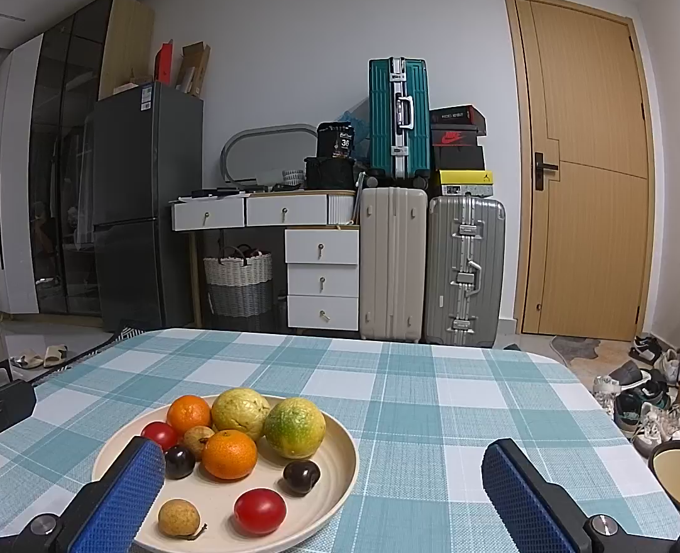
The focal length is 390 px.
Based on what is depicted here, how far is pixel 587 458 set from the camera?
273 mm

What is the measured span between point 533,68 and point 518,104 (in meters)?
0.319

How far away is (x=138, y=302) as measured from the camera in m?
2.021

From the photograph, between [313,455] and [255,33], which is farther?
[255,33]

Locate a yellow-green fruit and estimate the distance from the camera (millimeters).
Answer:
[241, 408], 294 millimeters

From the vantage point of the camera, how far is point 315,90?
7.620 ft

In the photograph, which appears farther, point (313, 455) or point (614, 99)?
point (614, 99)

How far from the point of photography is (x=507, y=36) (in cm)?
207.3

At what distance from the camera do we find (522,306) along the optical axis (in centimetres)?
241.3

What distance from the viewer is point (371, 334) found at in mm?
2082

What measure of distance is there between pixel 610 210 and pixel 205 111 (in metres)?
2.868

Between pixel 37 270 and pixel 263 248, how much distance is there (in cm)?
185.0

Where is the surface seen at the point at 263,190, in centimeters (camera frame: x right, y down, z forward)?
(-43.3, -50.2, 215.5)

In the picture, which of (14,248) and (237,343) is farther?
(14,248)

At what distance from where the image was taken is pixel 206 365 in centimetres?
49.8

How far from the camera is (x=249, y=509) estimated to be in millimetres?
198

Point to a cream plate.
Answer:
[341,483]

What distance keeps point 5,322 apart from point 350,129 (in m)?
3.064

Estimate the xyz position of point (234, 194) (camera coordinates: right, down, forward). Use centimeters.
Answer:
(-56.9, -46.2, 203.0)

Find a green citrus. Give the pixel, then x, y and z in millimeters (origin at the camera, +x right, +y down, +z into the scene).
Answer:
(295, 428), at (-33, 114, 275)
